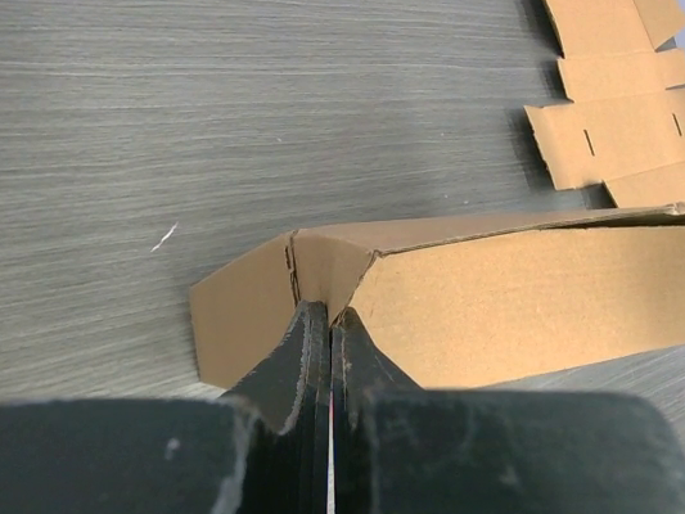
(1) Given the spot at pixel (536, 382) and the spot at pixel (144, 289), return the one farther from the camera.
Solution: The spot at pixel (536, 382).
(2) How far off is the spot at pixel (623, 315) from whoever took this picture?
Solution: 223mm.
(3) Which is further into the scene, the spot at pixel (523, 339) or the spot at pixel (523, 5)?
Solution: The spot at pixel (523, 5).
(4) What is the distance between the camera and the spot at pixel (670, 319)?
Solution: 237mm.
(5) Compute the depth of the spot at pixel (231, 244) in camera coordinates.
Solution: 346mm.
